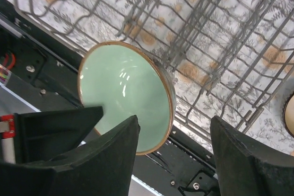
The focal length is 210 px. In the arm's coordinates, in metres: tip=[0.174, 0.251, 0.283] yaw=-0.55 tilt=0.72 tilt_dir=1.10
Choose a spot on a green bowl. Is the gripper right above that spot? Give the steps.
Green bowl: pixel (123, 92)
Spot straight below the gripper: (176, 110)
Error right in the image ≈ -0.067 m
Error up in the image ≈ 0.006 m
Image right, in the arm's axes = (cos(yaw), sin(yaw)) = (cos(-0.55), sin(-0.55)) = (0.853, -0.523)
Image up, in the arm's axes = (-sin(yaw), cos(yaw)) = (0.523, 0.853)
Move = error right * image right + error up * image up = -0.067 * (0.853, -0.523) + 0.006 * (0.523, 0.853) = (-0.054, 0.040) m
New position = tip + move = (0.174, 0.251) + (-0.054, 0.040) = (0.120, 0.291) m
Distance to move = sqrt((-0.054)^2 + 0.040^2) = 0.067 m
Lined up (within 0.02 m)? 0.067 >= 0.02, so no
